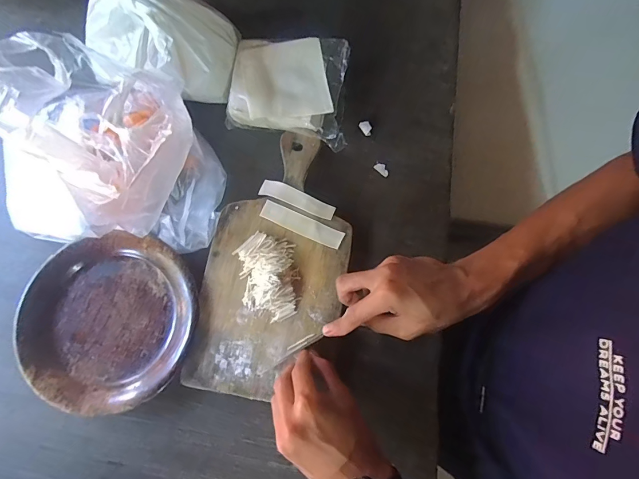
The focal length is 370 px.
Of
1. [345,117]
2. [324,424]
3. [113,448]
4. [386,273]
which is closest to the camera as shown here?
[324,424]

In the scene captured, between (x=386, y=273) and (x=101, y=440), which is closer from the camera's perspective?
(x=386, y=273)

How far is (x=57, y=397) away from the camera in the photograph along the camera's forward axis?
0.373 m

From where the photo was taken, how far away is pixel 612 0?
730 mm

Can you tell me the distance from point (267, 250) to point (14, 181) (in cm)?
29.1

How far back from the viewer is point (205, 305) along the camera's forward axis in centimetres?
40.4

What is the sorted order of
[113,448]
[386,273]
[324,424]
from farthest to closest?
[113,448], [386,273], [324,424]

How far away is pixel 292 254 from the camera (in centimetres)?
41.8

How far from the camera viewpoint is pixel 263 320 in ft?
1.327

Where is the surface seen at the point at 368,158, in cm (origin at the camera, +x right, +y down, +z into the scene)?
(6.2, -10.4, 46.5)

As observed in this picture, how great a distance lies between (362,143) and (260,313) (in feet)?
0.811

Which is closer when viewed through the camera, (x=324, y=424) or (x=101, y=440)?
(x=324, y=424)

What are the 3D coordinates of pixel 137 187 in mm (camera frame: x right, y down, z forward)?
(-142, -40, 284)

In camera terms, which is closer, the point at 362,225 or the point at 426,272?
the point at 426,272

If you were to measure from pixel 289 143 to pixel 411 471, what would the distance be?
391mm

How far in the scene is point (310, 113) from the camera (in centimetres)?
43.7

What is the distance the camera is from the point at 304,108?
1.434 ft

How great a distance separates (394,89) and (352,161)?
117 millimetres

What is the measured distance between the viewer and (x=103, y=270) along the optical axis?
42.0 cm

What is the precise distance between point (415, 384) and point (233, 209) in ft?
0.945

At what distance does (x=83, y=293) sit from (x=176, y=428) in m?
0.183

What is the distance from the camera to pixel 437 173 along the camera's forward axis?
1.512ft

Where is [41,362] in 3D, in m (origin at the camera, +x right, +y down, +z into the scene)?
(-0.295, 0.130, 0.385)
